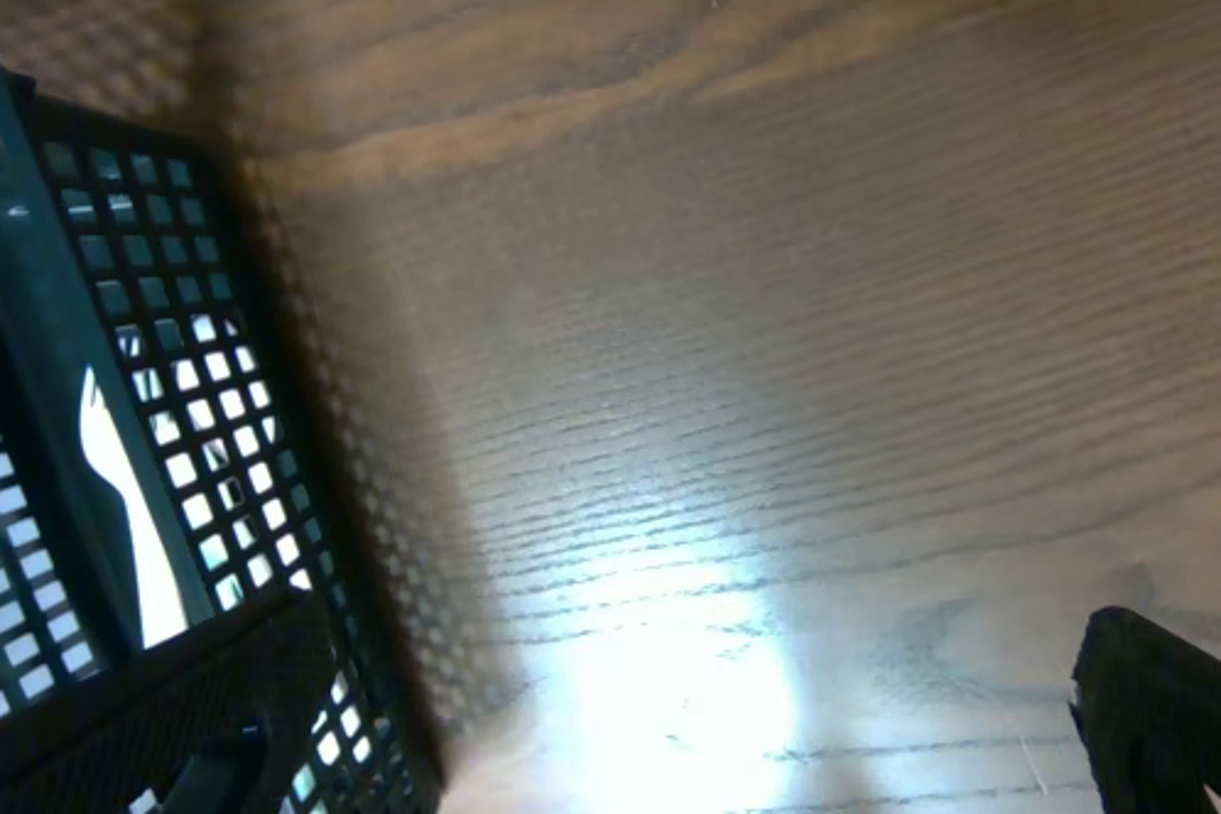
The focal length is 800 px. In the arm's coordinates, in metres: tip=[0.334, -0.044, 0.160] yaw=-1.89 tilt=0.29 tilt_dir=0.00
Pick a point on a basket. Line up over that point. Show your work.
Basket: pixel (57, 471)
Going straight down, the gripper lands at: (746, 393)
Gap right in the picture: about -0.253 m
Gap up in the picture: about -0.035 m
Picture right, in the arm's axes = (cos(yaw), sin(yaw)) = (cos(-1.89), sin(-1.89)) = (-0.314, -0.949)
Picture up, in the arm's axes = (-sin(yaw), cos(yaw)) = (0.949, -0.314)
Move = gap right * picture right + gap up * picture up = -0.253 * (-0.314, -0.949) + (-0.035) * (0.949, -0.314) = (0.046, 0.251) m
Goal = tip + move = (0.334, -0.044) + (0.046, 0.251) = (0.380, 0.207) m
Length of the move = sqrt(0.046^2 + 0.251^2) = 0.255 m
Already lined up (within 0.02 m)? 0.255 >= 0.02, so no
